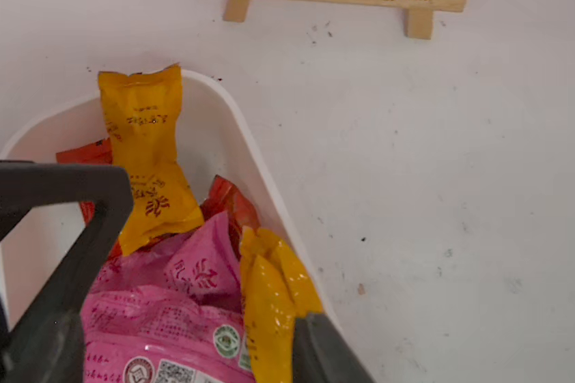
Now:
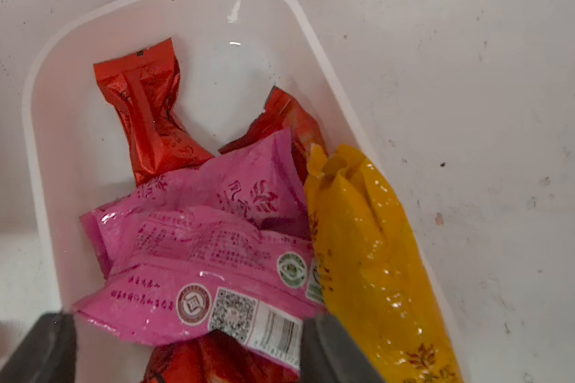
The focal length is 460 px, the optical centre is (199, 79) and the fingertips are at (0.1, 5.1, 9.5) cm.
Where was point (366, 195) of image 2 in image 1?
[281, 271]
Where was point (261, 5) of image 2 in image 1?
[204, 102]
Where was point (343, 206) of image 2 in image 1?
[264, 282]
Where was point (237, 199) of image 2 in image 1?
[181, 277]
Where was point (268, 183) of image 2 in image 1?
[208, 262]
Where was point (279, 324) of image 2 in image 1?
out of view
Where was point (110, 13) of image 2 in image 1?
[77, 105]
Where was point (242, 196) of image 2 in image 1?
[185, 275]
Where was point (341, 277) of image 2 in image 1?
[263, 346]
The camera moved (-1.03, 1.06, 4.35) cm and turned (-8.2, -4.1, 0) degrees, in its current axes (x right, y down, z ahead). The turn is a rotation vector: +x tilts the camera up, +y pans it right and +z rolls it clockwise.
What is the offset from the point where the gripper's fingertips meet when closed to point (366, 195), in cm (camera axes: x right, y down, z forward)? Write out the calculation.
Same point in image 1: (281, 271)
Lens distortion: small
With the camera's turn undone = (281, 271) rotated by (8.2, 4.1, 0) degrees = (311, 200)
Parallax in x = 311 − 366 = -55 px
Pixels from centre = 311 − 199 = 112 px
Depth = (focal length × move right − pixels from centre × move ahead) / parallax = (460 × (-1.03) − 112 × 4.35) / (-55) = (-473.8 − 487.2) / (-55) = -961 / (-55) = 17.5 cm
Right of the camera ≈ 6.4 cm
Down from the camera ≈ 4.1 cm
From the fingertips = (right, down, depth) − fingertips = (6.4, 4.1, 17.5) − (0.1, 5.1, 9.5) = (6.3, -1.0, 8.0) cm
Would closing now pinch that exact spot? no
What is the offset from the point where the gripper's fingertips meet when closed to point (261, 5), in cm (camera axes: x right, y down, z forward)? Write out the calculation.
Same point in image 1: (204, 102)
Lens distortion: small, but non-square pixels can throw off triangulation
Depth by eye ≈ 29.5 cm
Right of the camera ≈ 4.0 cm
Down from the camera ≈ -4.5 cm
From the fingertips = (right, down, depth) − fingertips = (4.0, -4.5, 29.5) − (0.1, 5.1, 9.5) = (3.9, -9.6, 20.0) cm
Would closing now pinch that exact spot? no
